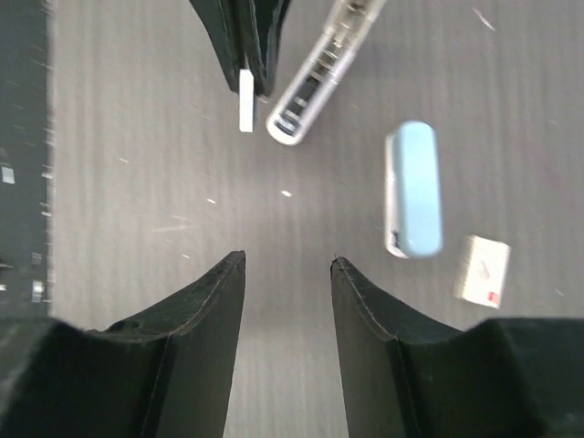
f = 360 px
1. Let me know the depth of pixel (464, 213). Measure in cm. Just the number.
31.2
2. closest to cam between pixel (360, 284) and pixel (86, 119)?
pixel (360, 284)
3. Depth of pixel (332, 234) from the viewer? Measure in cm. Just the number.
30.2
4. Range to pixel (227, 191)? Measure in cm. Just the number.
29.6
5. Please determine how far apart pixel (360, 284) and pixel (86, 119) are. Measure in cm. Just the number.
28.1
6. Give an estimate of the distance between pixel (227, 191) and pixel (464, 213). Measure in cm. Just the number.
20.6
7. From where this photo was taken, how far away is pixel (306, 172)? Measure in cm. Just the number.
30.2
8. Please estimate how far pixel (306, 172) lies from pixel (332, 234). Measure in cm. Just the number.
5.6
